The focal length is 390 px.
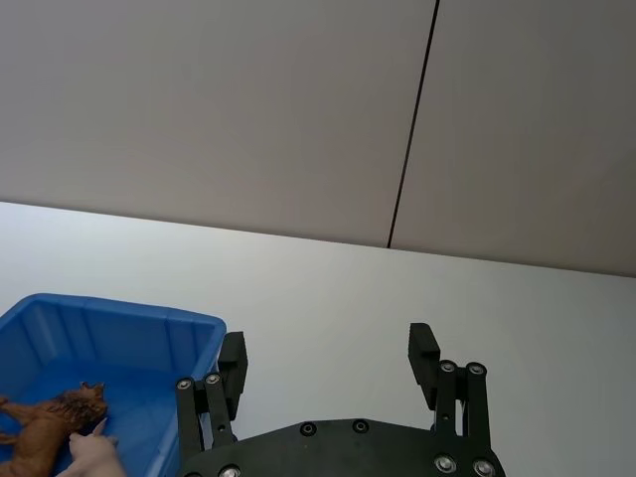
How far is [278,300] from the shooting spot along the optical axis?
47.3cm

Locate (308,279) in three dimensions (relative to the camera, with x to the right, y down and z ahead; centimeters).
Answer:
(-1.0, 5.3, 51.1)

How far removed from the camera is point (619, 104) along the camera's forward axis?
0.46 metres

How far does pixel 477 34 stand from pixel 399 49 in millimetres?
86

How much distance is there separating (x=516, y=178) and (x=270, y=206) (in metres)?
0.34

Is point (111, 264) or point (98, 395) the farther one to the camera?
point (111, 264)

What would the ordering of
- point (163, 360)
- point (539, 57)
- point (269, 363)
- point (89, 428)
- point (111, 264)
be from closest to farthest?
point (89, 428) → point (163, 360) → point (269, 363) → point (539, 57) → point (111, 264)

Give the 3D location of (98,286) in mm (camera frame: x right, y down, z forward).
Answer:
(-261, 57, 465)

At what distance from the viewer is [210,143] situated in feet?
1.76

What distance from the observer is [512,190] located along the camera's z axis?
1.739 feet

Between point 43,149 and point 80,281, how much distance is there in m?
0.23

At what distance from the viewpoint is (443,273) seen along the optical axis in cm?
54.7

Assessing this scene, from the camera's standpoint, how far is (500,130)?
49.1cm

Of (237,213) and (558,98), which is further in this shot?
(237,213)

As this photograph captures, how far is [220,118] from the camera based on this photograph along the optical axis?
518mm

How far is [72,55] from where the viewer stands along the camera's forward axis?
0.49 metres

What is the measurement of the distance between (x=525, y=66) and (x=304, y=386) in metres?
0.43

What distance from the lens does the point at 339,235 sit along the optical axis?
0.60m

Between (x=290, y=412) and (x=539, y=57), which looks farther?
(x=539, y=57)

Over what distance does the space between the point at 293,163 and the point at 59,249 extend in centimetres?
33.2

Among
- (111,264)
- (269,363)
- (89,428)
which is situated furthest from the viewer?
(111,264)

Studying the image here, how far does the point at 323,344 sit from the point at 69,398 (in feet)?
0.77

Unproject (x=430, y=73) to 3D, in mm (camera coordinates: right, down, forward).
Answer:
(136, -198, 465)
